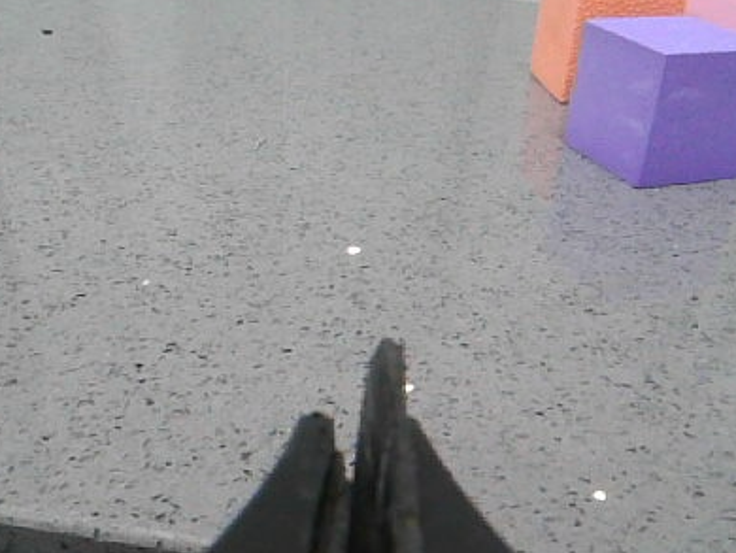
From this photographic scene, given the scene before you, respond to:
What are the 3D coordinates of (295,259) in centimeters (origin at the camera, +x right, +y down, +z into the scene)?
(-2.6, -0.6, 32.5)

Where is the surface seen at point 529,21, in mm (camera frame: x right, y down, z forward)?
(121, -191, 693)

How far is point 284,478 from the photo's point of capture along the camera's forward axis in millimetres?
97

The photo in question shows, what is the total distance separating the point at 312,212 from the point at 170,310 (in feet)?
0.296

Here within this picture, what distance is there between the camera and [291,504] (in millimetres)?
90

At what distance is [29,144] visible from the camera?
405 millimetres

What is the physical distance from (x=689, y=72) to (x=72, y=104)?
0.943 ft

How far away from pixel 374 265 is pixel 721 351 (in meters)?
0.117

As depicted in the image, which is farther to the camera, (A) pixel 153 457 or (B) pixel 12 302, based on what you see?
(B) pixel 12 302

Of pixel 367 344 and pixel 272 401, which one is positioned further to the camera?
pixel 367 344

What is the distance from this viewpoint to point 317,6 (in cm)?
69.2

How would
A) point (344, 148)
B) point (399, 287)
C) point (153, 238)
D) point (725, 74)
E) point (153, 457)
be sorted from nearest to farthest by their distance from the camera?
point (153, 457)
point (399, 287)
point (153, 238)
point (725, 74)
point (344, 148)

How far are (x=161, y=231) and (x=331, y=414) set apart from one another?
0.124 metres

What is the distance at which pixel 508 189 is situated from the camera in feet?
1.299

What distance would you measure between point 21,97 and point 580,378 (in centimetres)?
32.4

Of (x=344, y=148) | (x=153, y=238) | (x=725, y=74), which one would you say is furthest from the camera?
(x=344, y=148)

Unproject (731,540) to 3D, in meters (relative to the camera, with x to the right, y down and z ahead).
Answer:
(0.083, 0.061, 0.214)

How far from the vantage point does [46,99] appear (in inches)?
18.10

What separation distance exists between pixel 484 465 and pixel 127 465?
0.287ft

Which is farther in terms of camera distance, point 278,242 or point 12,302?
point 278,242

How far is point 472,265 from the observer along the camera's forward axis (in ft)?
1.080

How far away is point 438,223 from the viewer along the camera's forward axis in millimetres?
360

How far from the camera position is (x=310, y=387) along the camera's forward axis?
0.843 feet
